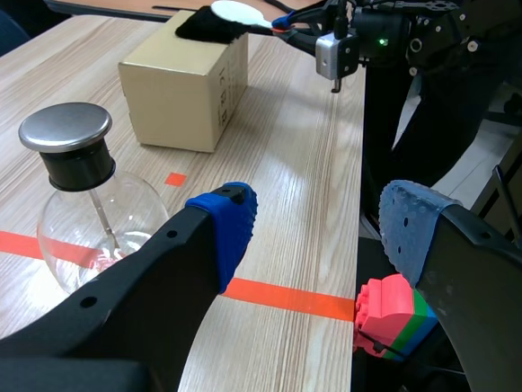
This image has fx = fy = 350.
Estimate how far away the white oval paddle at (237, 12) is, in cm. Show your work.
Actual span ≈ 7.2 cm
Endpoints: (210, 6), (264, 18)
Span in the image = sqrt((264 - 210)^2 + (18 - 6)^2) = 55 px
Depth = focal length * actual span / span in the image = 350 * 7.2 / 55 = 45.8 cm
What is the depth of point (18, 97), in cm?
49.4
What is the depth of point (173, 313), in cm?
9.4
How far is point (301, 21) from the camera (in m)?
0.43
